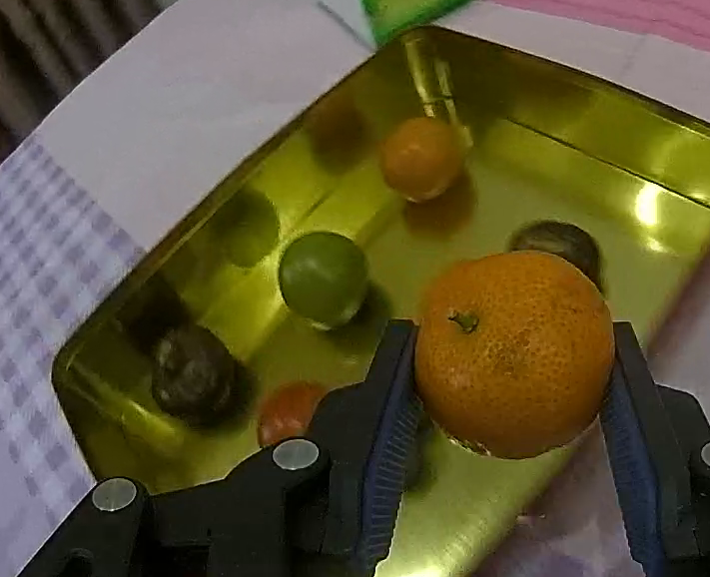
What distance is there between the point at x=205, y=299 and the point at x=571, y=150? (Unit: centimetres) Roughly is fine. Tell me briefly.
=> Estimated: 18 centimeters.
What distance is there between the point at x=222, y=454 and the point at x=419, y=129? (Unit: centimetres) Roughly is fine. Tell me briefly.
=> Estimated: 16 centimeters.
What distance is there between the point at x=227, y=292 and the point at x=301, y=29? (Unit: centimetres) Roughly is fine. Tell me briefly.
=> Estimated: 22 centimeters.
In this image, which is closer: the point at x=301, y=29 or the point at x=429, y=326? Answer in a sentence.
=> I'd say the point at x=429, y=326.
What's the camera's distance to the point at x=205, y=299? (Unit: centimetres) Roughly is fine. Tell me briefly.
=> Roughly 28 centimeters from the viewpoint.
